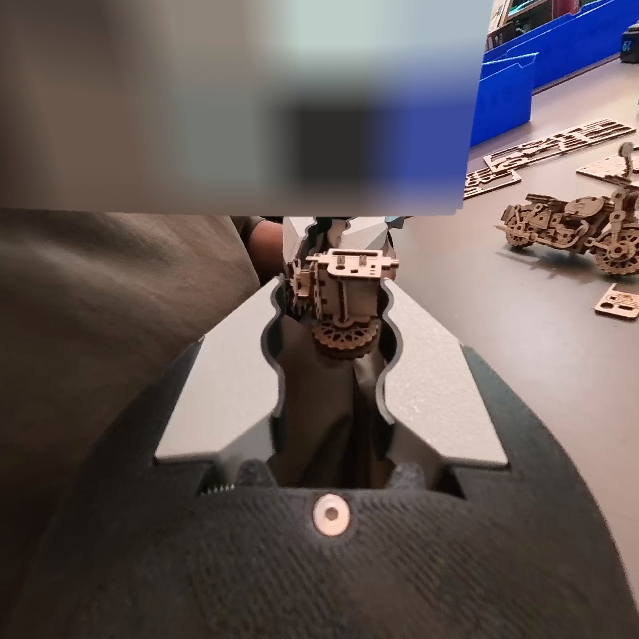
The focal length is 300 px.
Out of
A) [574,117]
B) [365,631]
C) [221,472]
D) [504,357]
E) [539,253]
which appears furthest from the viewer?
[574,117]

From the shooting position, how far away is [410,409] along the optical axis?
2.84 inches

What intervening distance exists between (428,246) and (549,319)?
0.580ft

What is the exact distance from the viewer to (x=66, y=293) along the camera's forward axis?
0.14 metres

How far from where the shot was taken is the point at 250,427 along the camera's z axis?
6.9 centimetres

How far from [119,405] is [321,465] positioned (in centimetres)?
12.1

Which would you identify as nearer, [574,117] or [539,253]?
[539,253]

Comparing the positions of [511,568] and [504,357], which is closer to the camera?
[511,568]

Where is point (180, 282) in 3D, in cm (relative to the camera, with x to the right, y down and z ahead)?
(-8.9, -2.5, 19.9)

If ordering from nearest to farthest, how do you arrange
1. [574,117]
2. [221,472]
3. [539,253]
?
[221,472]
[539,253]
[574,117]

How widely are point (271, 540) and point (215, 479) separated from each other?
0.02 meters

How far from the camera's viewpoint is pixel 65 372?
13.0cm

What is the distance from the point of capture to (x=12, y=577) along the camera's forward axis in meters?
0.10

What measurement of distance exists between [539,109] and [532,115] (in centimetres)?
3.4

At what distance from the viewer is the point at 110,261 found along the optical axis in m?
0.17

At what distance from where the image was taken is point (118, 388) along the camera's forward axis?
146 millimetres

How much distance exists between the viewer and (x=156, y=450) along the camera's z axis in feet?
0.22

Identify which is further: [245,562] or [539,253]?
[539,253]

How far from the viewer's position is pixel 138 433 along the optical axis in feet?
0.23

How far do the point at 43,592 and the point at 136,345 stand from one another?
12.5 centimetres

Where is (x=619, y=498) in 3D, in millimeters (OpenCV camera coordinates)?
(138, 81, 136)

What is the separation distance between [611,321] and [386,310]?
7.69 inches

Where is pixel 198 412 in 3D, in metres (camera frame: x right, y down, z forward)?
(-0.028, 0.021, 0.074)
